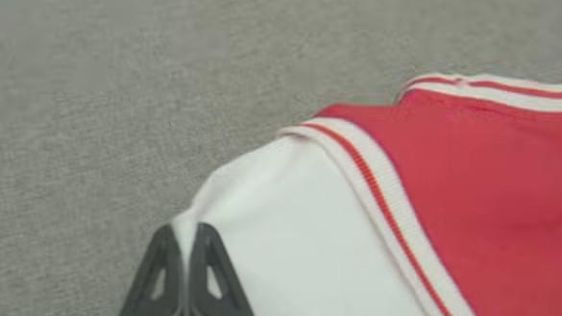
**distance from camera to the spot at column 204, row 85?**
roughly 21.9 centimetres

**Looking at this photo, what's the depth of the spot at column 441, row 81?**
roughly 23.2 centimetres

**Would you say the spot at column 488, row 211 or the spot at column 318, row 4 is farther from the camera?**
the spot at column 318, row 4

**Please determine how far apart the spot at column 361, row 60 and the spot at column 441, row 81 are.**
roughly 3.6 centimetres

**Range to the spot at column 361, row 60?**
roughly 24.4 centimetres

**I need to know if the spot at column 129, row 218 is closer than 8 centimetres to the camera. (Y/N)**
N

